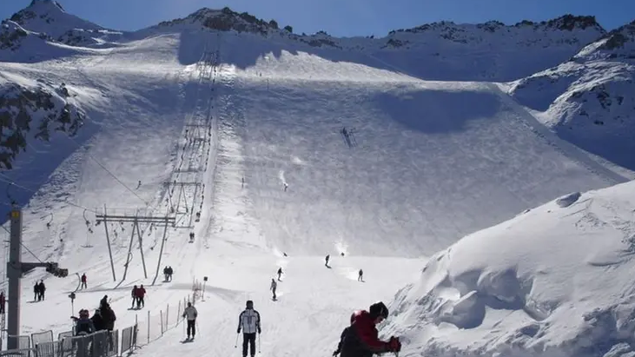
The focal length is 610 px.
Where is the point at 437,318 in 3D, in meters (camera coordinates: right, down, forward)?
(2.79, 3.26, 14.21)

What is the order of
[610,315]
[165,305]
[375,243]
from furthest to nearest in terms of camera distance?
[375,243] > [165,305] > [610,315]

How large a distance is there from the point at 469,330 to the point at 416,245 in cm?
4914

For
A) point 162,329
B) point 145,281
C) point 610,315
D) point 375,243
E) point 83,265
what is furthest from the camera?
point 375,243

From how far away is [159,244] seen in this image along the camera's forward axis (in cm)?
5411

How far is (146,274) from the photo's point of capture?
43830 mm

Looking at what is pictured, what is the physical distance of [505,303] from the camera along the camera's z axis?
13256 millimetres

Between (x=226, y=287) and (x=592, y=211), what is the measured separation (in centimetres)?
2744

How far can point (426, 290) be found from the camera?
15.8 m

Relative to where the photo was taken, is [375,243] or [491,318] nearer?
[491,318]

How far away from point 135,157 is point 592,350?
72859mm

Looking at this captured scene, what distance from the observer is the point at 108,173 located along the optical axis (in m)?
72.4

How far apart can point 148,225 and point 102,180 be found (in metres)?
13.9

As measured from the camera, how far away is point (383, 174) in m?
78.1

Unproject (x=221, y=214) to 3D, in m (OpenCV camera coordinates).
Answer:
(-9.91, 3.75, 62.13)

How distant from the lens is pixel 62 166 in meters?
74.5

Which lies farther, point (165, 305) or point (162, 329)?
point (165, 305)

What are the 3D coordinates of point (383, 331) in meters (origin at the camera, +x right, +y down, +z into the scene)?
(1.71, 3.96, 15.76)

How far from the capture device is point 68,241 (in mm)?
55842

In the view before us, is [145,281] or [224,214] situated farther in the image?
[224,214]

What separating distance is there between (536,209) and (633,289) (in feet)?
19.7

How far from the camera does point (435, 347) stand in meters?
13.2

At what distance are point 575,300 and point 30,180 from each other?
7182 cm
